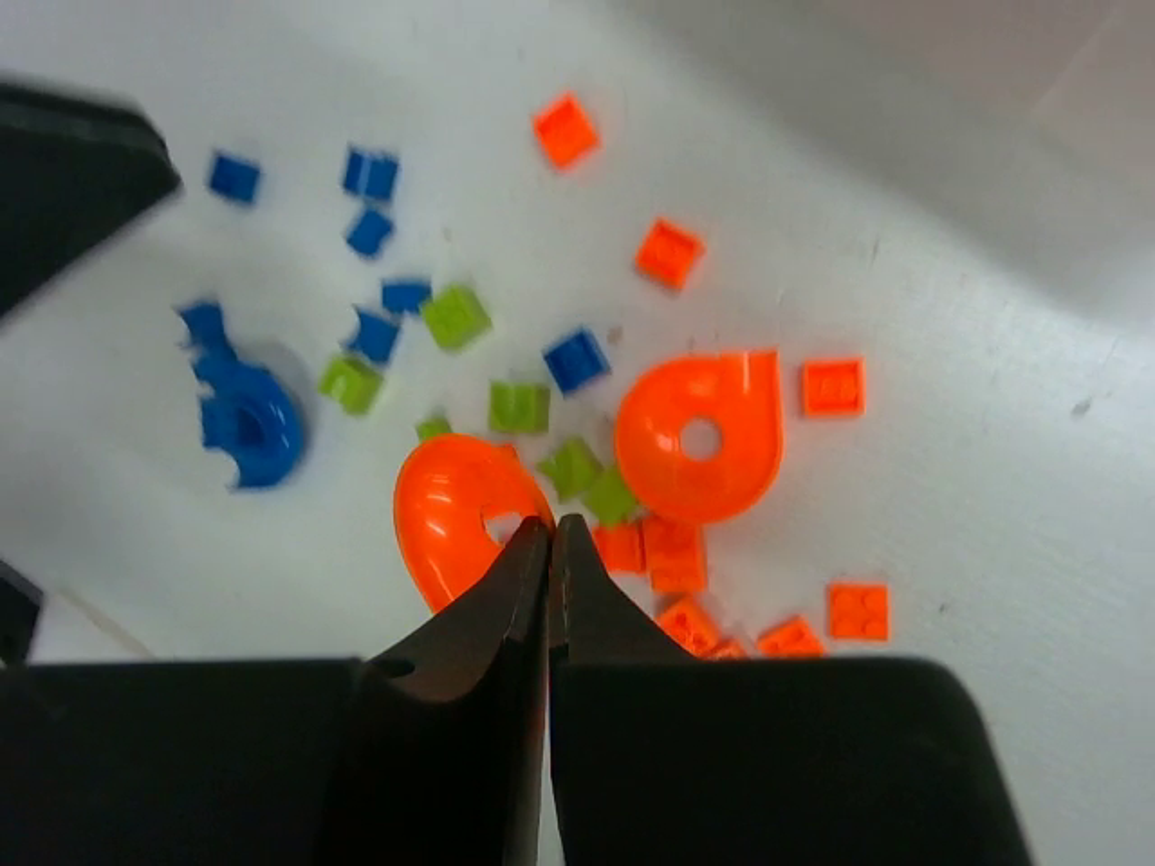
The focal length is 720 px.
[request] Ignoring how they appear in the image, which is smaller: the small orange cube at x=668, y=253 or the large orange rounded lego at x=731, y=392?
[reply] small orange cube
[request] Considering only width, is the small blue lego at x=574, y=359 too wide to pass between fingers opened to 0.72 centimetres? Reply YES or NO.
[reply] YES
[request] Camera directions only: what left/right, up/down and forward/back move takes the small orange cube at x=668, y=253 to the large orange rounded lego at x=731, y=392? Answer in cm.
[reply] right by 1.6, then down by 4.2, then back by 1.2
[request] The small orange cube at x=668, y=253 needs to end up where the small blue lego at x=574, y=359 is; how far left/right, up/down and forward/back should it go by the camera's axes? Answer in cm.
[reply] left by 2.8, then down by 3.0, then forward by 1.1
